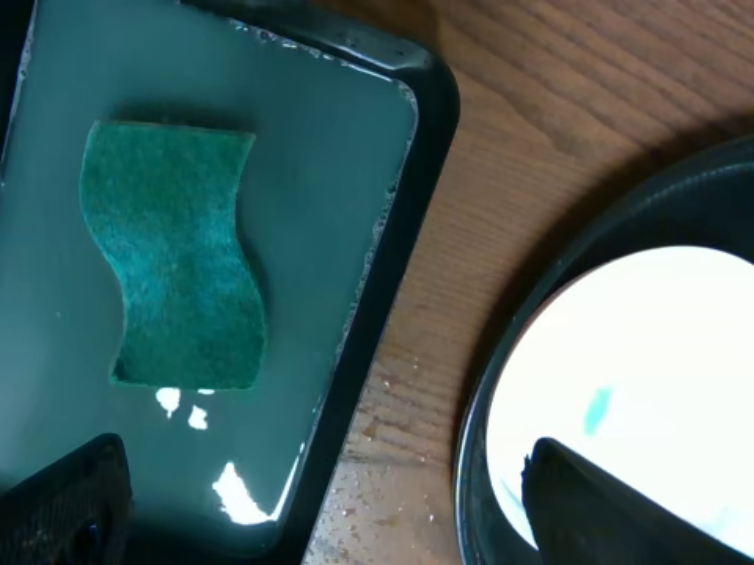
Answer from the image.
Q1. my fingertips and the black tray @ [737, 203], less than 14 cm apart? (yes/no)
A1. No.

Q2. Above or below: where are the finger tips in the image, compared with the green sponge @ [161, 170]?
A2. The finger tips appear below the green sponge @ [161, 170] in the image.

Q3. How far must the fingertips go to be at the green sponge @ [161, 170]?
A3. About 15.3 cm straight-line.

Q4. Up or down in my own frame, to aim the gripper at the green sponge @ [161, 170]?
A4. It's up.

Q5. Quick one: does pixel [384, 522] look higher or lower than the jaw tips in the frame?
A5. In the frame, pixel [384, 522] appears lower than the jaw tips.

